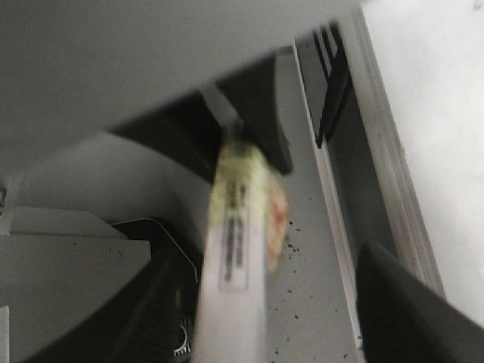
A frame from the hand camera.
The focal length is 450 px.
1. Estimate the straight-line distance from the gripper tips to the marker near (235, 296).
Distance is 0.8 inches.
